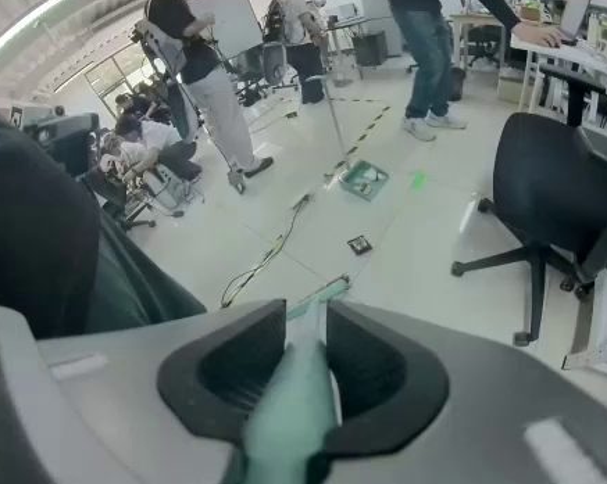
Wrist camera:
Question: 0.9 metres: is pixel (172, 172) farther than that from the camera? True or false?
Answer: True.

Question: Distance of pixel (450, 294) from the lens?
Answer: 0.73 metres.

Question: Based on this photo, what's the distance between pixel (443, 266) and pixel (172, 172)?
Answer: 2.22 metres.

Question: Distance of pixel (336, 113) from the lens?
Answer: 1.79 metres.

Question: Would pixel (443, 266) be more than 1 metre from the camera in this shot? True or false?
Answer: False.

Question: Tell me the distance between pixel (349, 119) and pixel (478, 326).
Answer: 1.76 metres.

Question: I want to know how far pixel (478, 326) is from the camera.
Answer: 0.64 metres.

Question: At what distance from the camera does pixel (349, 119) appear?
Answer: 1.64 metres.

